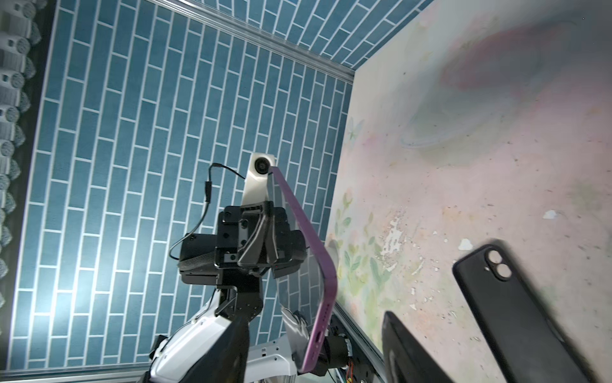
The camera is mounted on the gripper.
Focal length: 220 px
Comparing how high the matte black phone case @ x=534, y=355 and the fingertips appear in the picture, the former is lower.
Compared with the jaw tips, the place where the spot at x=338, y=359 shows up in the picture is lower.
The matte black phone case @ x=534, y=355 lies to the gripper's right.
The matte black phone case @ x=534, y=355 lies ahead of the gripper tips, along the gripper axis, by 7.5 cm.
